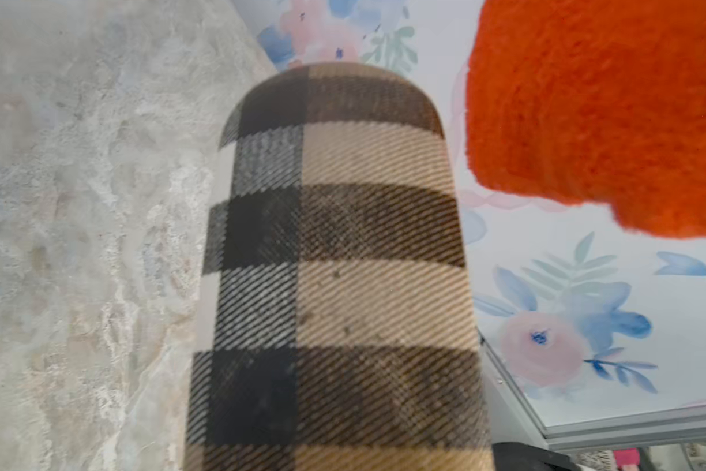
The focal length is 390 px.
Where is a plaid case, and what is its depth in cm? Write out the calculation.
Pixel: (296, 324)
Opposite edges: (198, 341), (477, 341)
Size in pixels = 477 - 198 = 279 px
Physical size ≈ 5.9 cm
Depth = focal length · physical size / size in pixels = 390 · 5.9 / 279 = 8.2 cm
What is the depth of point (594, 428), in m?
0.65
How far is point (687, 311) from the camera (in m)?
0.50
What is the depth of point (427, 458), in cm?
7.1
